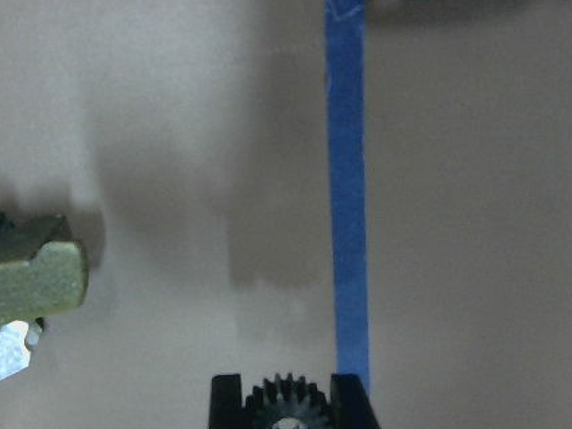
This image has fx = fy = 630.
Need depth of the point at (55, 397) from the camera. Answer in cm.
19.6
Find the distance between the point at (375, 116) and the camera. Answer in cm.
17.1
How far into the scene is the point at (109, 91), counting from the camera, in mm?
163
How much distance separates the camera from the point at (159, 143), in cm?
17.0
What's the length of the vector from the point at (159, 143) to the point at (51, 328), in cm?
6.8
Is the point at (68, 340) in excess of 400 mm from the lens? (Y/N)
N
